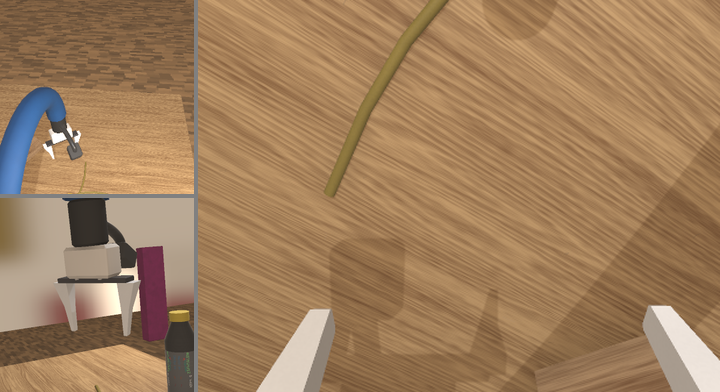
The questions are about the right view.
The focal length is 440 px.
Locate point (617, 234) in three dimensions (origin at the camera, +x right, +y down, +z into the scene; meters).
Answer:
(0.092, 0.022, 0.254)

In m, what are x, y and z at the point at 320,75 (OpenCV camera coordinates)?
(-0.068, -0.059, 0.216)

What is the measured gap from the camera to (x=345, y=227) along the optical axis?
25.4cm

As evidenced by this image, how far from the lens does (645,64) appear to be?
0.212 meters

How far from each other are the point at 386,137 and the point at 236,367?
0.672 ft

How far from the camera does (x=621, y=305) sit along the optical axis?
276 millimetres

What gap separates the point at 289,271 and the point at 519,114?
166 millimetres

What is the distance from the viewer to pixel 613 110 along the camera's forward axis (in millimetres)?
222

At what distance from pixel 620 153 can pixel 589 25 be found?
0.068 meters

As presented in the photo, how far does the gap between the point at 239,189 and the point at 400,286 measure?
0.109m

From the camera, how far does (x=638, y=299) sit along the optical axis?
0.900 feet

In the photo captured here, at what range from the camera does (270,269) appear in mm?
267

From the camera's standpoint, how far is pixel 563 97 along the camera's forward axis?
219 millimetres

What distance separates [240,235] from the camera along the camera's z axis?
257 mm

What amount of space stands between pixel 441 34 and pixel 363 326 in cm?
18.8

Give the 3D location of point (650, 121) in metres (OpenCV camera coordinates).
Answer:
(0.098, -0.038, 0.224)

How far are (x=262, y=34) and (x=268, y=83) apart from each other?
0.023 m

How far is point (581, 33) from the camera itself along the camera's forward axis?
20.6cm
